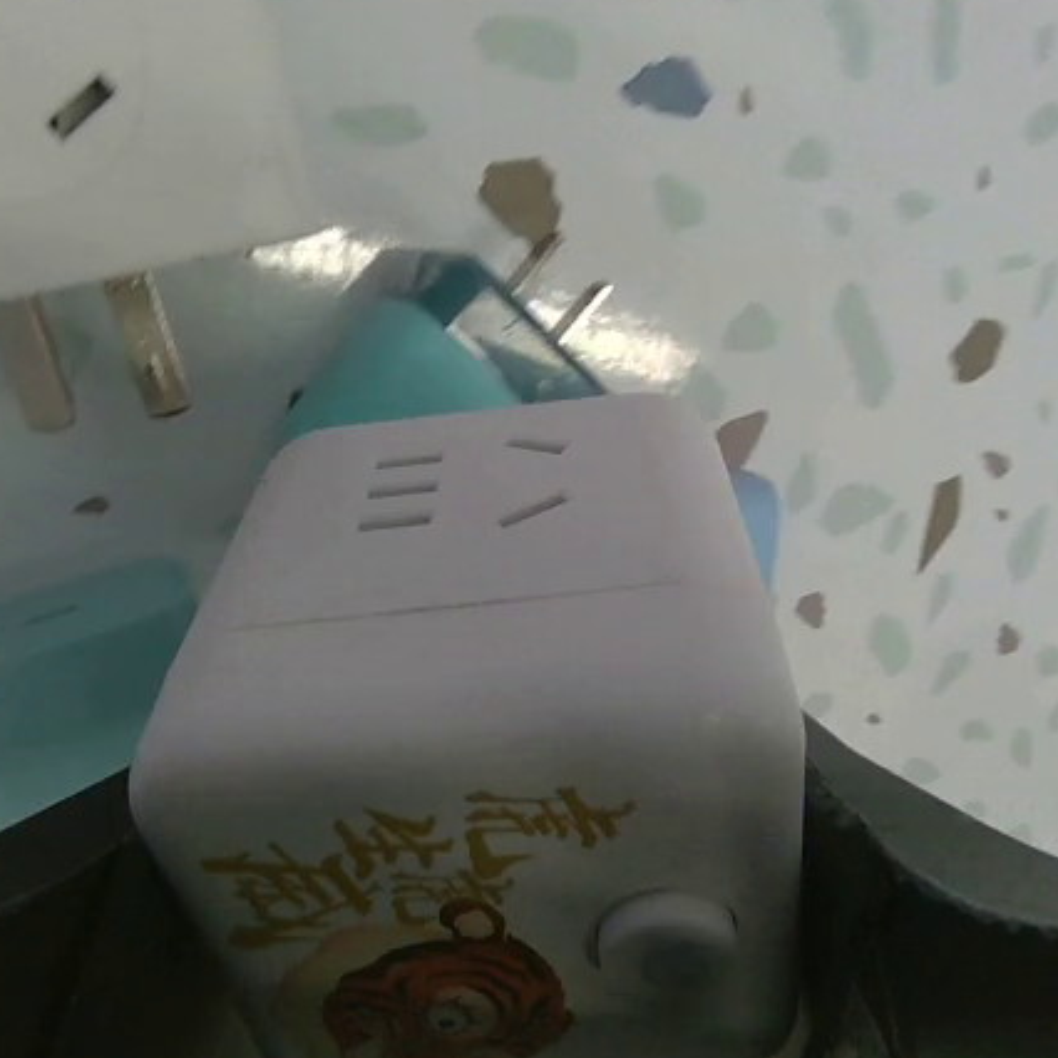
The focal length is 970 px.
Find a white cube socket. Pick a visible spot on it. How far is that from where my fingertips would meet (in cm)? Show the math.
Where the fingertips would meet: at (523, 687), depth ~ 14.8 cm
White cube socket: at (488, 669), depth ~ 8.1 cm
Forward = object depth - fingertip depth = 8.1 - 14.8 = -6.7 cm
Right of the fingertips ~ 0.1 cm
Down from the fingertips ~ -1.3 cm
Total distance = sqrt(forward**2 + right**2 + down**2) = sqrt((-6.7)**2 + 0.1**2 + (-1.3)**2) = 6.8 cm
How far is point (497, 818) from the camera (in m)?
0.080
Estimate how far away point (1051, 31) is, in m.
0.231
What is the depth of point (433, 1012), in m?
0.091
